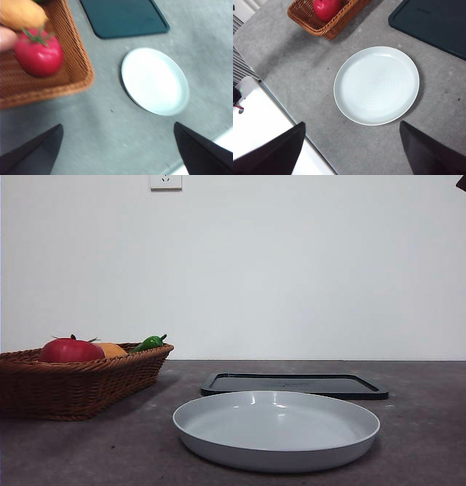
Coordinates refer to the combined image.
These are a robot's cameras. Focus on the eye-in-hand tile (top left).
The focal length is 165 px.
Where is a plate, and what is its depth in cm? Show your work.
Position in the image: (154, 81)
Opposite edges: (126, 54), (182, 110)
Size in the image = sqrt((182 - 126)**2 + (110 - 54)**2) = 79 px
Real size ~ 19.8 cm
Depth = focal length * real size / size in the image = 165 * 19.8 / 79 = 41.4 cm
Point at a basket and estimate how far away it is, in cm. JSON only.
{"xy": [78, 78], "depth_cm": 31.9}
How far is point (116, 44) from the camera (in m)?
0.45
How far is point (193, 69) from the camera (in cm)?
51.1
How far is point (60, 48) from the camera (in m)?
0.29
